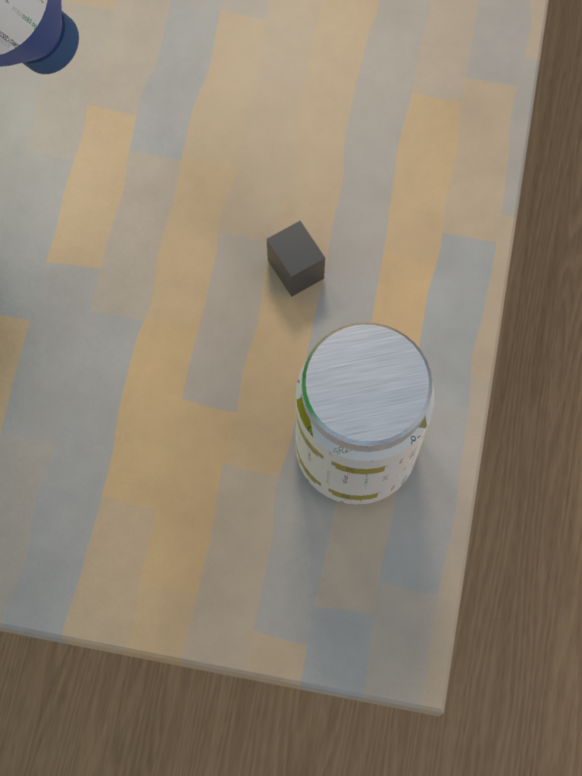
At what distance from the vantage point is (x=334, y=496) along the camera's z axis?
2.424 feet

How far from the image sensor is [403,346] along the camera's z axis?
65.1 centimetres

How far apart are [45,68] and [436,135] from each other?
0.337 metres

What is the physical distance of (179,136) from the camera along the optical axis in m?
0.832

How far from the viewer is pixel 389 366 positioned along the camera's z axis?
0.648 meters

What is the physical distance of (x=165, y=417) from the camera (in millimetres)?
770

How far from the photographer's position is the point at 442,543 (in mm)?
744

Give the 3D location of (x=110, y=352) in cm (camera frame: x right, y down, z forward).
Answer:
(-11.3, -2.2, 78.3)

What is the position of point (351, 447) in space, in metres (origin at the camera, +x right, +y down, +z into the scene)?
(0.031, 0.031, 0.643)

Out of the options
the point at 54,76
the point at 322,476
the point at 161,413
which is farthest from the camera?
the point at 54,76

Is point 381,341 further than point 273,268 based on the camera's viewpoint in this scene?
No

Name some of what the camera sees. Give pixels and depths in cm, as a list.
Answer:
- jar [362, 412]: 64.0 cm

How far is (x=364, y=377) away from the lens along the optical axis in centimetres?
64.6

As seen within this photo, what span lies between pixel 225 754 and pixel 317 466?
27.77 inches

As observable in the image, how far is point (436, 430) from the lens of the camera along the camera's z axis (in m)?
0.766

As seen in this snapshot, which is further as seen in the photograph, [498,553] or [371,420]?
[498,553]

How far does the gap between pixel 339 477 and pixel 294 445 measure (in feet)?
0.252

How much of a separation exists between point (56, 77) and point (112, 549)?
327 mm
